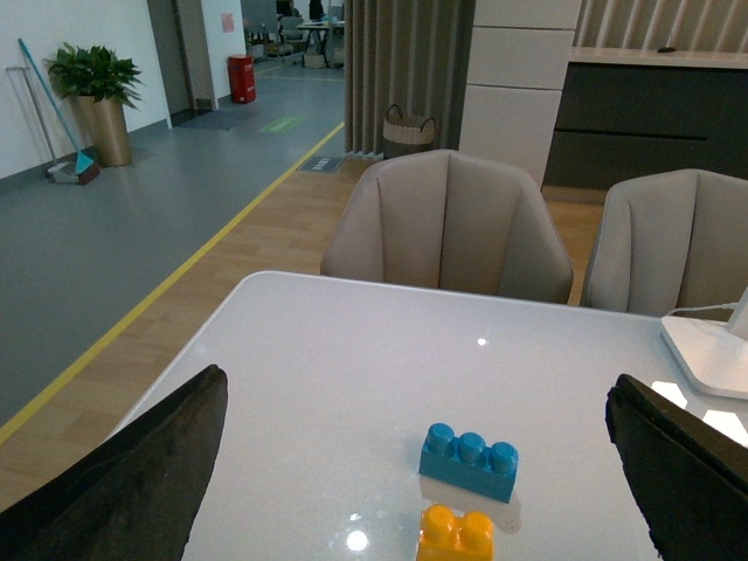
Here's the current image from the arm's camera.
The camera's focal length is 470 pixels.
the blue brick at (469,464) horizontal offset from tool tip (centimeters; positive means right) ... 8
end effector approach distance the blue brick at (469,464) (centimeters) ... 23
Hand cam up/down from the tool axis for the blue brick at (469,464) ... down
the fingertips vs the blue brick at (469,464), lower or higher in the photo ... higher
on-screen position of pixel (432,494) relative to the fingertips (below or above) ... below
